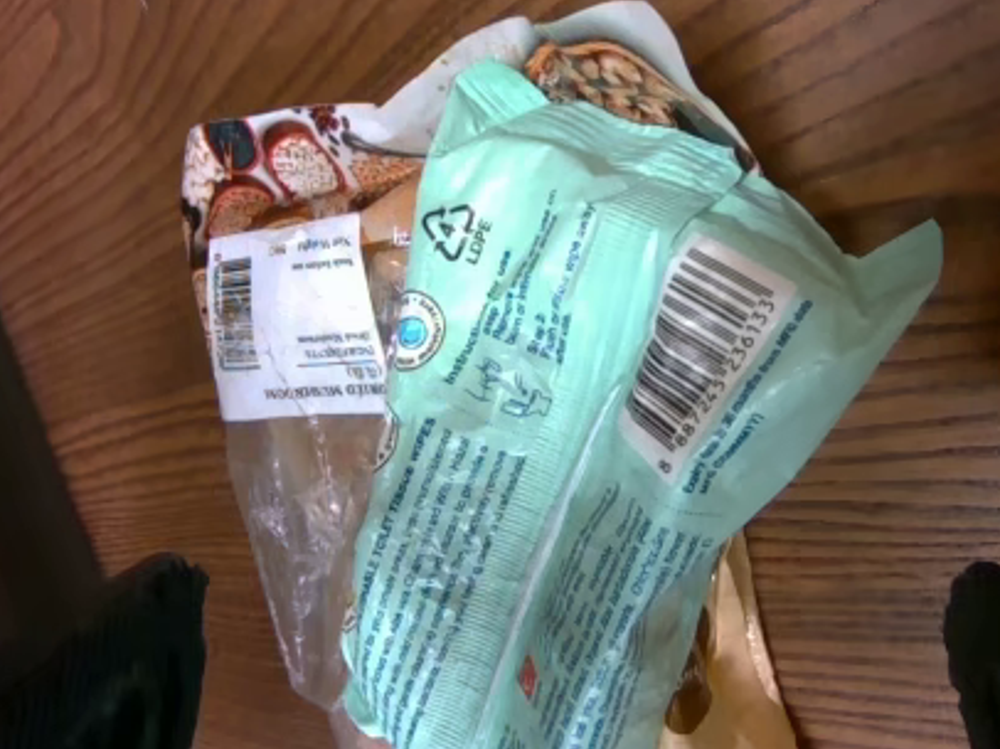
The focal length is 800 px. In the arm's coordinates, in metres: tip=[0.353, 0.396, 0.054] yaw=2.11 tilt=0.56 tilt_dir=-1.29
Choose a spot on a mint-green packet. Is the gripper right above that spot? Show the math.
Mint-green packet: pixel (604, 410)
Where the gripper would land: (638, 554)
Error right in the image ≈ -0.012 m
Error up in the image ≈ 0.013 m
Image right, in the arm's axes = (cos(yaw), sin(yaw)) = (cos(2.11), sin(2.11)) = (-0.513, 0.858)
Image up, in the arm's axes = (-sin(yaw), cos(yaw)) = (-0.858, -0.513)
Move = error right × image right + error up × image up = -0.012 × (-0.513, 0.858) + 0.013 × (-0.858, -0.513) = (-0.005, -0.017) m
New position = tip + move = (0.353, 0.396) + (-0.005, -0.017) = (0.348, 0.379) m
Distance to move = √((-0.005)² + (-0.017)²) = 0.018 m
Lined up (within 0.02 m)? 0.018 < 0.02, so yes
